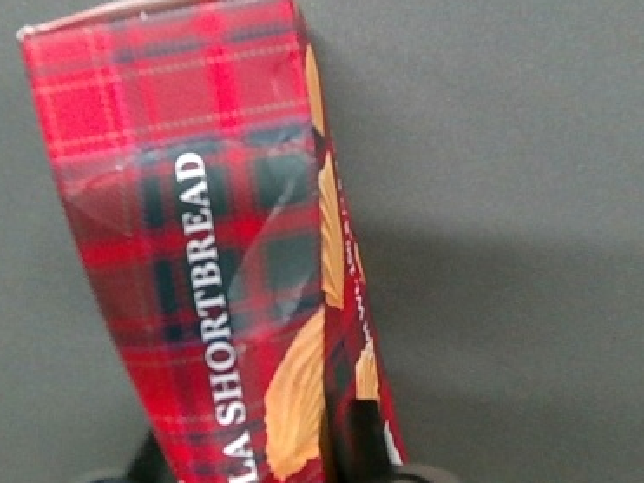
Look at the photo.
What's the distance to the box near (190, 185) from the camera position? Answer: The box near (190, 185) sits about 10.7 centimeters away.
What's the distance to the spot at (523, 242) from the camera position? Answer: The spot at (523, 242) sits about 20.6 centimeters away.
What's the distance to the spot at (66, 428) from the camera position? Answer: The spot at (66, 428) sits about 21.2 centimeters away.
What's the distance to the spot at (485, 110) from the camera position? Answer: The spot at (485, 110) sits about 19.7 centimeters away.
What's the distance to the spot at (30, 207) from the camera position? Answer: The spot at (30, 207) sits about 19.7 centimeters away.
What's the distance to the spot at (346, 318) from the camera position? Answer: The spot at (346, 318) sits about 16.0 centimeters away.
